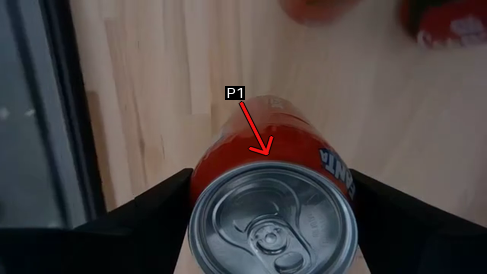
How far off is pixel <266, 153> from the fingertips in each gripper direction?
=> Left by 0.003 m; up by 0.025 m; back by 0.025 m.
